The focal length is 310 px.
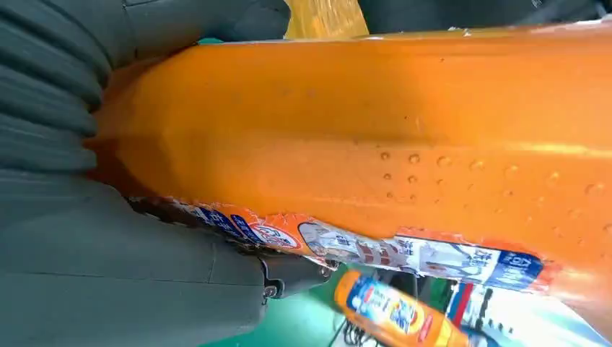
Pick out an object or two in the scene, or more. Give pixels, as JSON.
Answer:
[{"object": "palm", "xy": [108, 267]}]

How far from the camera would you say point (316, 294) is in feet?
2.253

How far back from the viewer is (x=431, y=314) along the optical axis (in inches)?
26.42

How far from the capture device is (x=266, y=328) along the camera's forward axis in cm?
55.6
